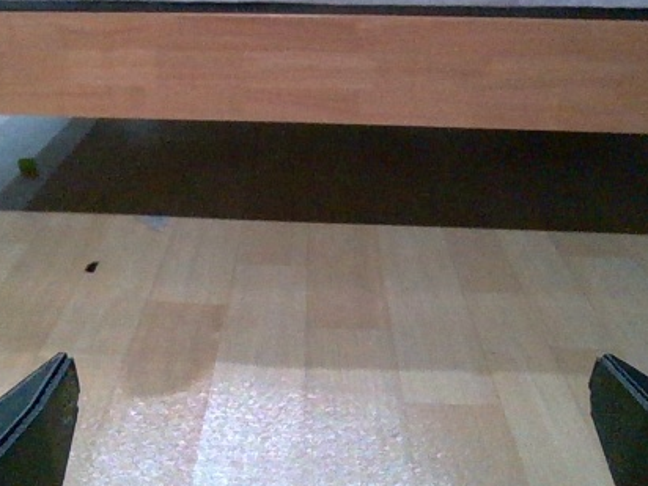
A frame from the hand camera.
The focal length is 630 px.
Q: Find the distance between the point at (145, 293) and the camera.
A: Close to 101.3 centimeters.
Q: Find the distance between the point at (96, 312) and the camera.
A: Close to 96.9 centimeters.
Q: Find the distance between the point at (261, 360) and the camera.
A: Close to 90.1 centimeters.
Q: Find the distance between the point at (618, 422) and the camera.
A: Close to 9.7 centimeters.
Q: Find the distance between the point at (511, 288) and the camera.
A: Close to 107.1 centimeters.
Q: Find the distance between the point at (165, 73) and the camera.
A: Close to 96.4 centimeters.
